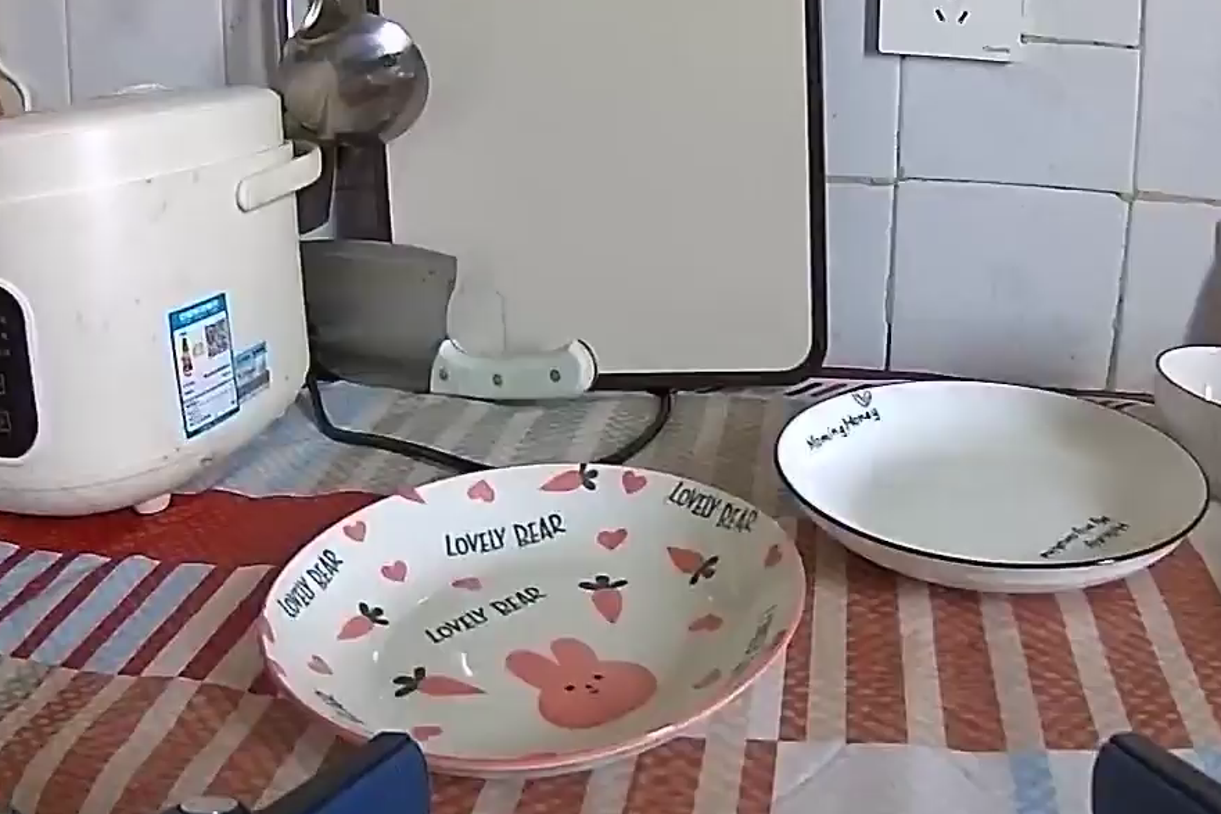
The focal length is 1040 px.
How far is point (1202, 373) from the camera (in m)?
0.537
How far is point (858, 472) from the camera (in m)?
0.508
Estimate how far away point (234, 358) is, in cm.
50.2
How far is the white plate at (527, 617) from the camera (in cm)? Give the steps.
Real span ~ 19.4 cm
Opposite edges: (262, 643), (802, 594)
Span in pixels = sqrt((802 - 262)**2 + (643 - 594)**2) = 542 px
Depth = focal length * real span / span in pixels = 1040 * 19.4 / 542 = 37.2 cm
